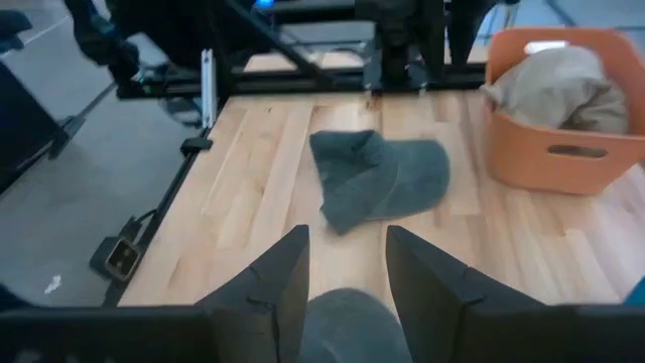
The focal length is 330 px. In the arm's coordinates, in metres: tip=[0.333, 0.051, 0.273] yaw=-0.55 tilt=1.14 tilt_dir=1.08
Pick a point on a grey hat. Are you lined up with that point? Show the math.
Grey hat: at (384, 176)
Spot straight below the gripper: below the picture
Gap right in the picture ≈ 0.049 m
Gap up in the picture ≈ 0.258 m
Picture right, in the arm's axes = (cos(yaw), sin(yaw)) = (cos(-0.55), sin(-0.55)) = (0.853, -0.523)
Picture up, in the arm's axes = (-sin(yaw), cos(yaw)) = (0.523, 0.853)
Move = gap right · picture right + gap up · picture up = 0.049 · (0.853, -0.523) + 0.258 · (0.523, 0.853) = (0.177, 0.194) m
Target = tip + move = (0.333, 0.051) + (0.177, 0.194) = (0.510, 0.245) m
Length of the move = √(0.177² + 0.194²) = 0.263 m
Lined up (within 0.02 m)? 0.263 ≥ 0.02, so no
